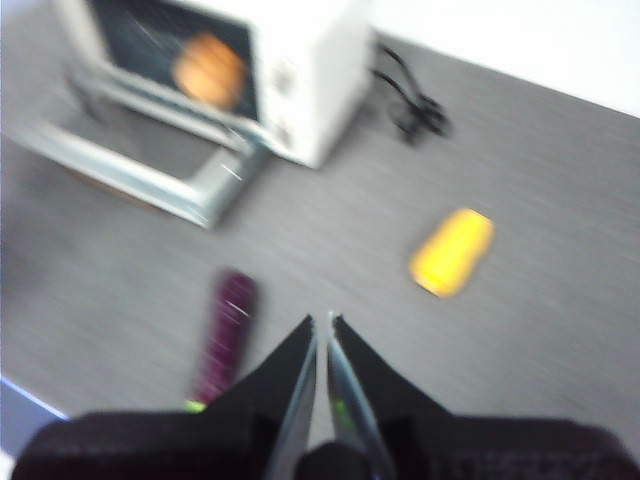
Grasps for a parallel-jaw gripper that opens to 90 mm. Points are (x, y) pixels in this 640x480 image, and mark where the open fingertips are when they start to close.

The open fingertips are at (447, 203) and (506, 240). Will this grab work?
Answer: No

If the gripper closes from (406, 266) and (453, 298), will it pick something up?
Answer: No

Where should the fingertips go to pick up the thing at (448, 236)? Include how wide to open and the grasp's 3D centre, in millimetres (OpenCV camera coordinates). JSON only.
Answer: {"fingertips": [[429, 241], [474, 270]], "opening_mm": 64, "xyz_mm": [150, 21, 551]}

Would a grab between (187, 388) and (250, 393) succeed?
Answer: No

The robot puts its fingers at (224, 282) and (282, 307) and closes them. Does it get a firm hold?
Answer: No

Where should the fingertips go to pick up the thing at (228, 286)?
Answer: [[201, 341], [249, 344]]

